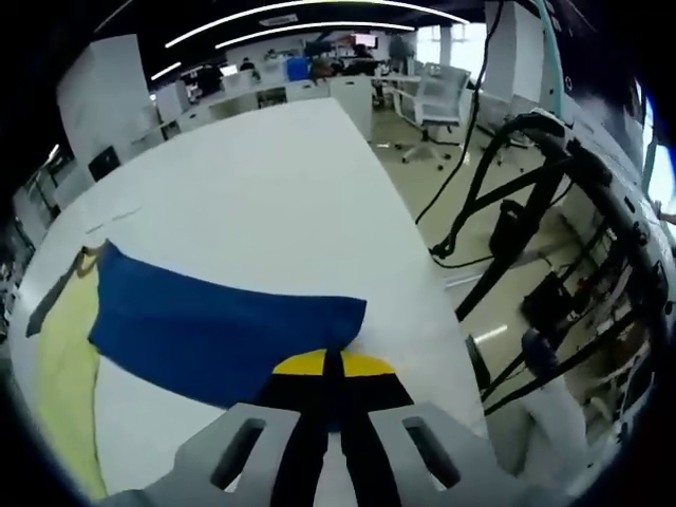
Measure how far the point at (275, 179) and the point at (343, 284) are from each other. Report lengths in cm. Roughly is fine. 20cm
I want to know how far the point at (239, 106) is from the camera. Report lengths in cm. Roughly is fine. 241cm
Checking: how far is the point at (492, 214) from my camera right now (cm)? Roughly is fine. 137cm
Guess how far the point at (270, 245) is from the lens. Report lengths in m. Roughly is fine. 0.21m
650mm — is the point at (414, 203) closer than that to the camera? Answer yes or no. No
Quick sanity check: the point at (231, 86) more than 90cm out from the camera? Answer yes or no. Yes
